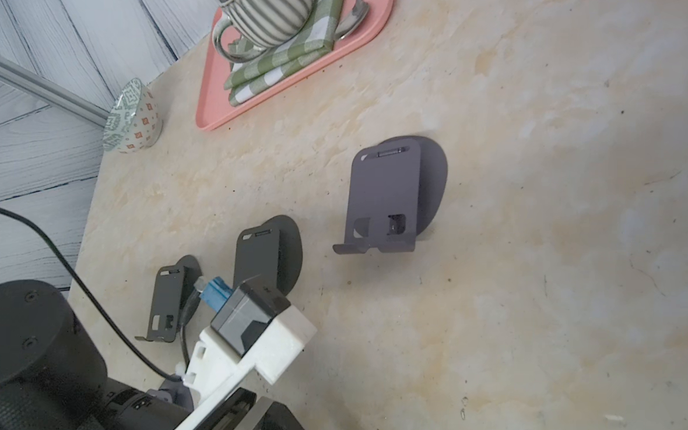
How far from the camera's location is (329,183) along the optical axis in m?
0.351

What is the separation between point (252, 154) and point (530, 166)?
0.949ft

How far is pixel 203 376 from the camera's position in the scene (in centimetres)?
20.6

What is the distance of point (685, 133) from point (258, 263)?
29.5 cm

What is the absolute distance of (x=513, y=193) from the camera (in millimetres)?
251

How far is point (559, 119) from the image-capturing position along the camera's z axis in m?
0.249

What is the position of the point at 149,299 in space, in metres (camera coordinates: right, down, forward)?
(-0.246, 0.101, 0.477)

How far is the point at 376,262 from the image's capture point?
29.6 centimetres

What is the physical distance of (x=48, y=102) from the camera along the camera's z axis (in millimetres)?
742

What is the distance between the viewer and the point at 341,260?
1.036 feet

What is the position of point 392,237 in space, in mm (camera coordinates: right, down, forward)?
(33, 15, 274)

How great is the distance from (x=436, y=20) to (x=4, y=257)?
773 mm

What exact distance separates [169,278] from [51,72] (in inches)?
22.14

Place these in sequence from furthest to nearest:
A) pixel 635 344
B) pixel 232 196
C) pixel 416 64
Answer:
1. pixel 232 196
2. pixel 416 64
3. pixel 635 344

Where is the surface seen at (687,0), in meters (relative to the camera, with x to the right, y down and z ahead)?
(0.184, -0.107, 0.229)

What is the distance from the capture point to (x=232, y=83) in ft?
1.559

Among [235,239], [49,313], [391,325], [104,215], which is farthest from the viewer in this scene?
[104,215]

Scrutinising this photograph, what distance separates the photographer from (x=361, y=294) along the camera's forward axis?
29.5 cm

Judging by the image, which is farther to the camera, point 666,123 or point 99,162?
point 99,162

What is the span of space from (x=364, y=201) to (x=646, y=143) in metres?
0.168

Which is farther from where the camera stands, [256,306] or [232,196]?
[232,196]

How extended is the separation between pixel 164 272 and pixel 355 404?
283mm
